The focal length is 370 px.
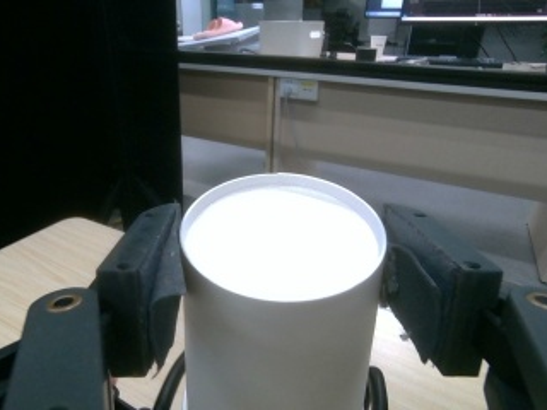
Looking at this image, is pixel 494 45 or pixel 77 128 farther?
pixel 494 45

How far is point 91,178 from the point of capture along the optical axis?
1245mm

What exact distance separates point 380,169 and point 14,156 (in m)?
1.326

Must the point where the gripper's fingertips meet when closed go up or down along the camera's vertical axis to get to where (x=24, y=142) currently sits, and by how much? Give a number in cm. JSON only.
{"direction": "up", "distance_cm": 18.8}

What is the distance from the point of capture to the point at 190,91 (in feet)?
5.948

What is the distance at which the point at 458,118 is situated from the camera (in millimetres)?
1388

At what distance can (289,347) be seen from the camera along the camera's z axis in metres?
0.081

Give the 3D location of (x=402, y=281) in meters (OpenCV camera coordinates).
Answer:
(0.030, 0.018, 0.089)

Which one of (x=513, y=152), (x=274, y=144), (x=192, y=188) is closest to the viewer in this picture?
(x=513, y=152)

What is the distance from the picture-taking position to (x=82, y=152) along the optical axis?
3.883ft

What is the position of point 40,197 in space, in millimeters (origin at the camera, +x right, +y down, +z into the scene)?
(-734, -24, 1115)

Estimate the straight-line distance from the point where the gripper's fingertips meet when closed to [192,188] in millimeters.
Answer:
2007

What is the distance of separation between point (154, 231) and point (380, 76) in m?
1.041

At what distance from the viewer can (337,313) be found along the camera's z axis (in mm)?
81

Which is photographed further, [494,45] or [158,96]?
[494,45]

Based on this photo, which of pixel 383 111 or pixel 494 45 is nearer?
pixel 383 111

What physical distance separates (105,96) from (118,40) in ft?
0.572

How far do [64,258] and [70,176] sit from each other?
88.0 centimetres

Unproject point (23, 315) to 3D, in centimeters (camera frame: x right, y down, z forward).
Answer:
(-24.2, 10.7, 34.0)

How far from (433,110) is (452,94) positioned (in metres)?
0.078

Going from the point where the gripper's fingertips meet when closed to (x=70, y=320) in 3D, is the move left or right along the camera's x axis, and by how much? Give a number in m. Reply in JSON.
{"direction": "left", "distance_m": 0.034}

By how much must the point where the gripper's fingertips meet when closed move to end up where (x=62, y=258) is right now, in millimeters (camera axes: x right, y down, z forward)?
(-252, 58, 311)

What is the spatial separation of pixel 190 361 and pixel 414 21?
210.4cm

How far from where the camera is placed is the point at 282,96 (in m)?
1.637

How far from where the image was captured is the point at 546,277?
1.477 metres

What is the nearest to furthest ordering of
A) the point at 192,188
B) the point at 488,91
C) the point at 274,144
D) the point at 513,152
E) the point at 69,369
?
the point at 69,369 → the point at 488,91 → the point at 513,152 → the point at 274,144 → the point at 192,188

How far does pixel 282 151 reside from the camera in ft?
5.778
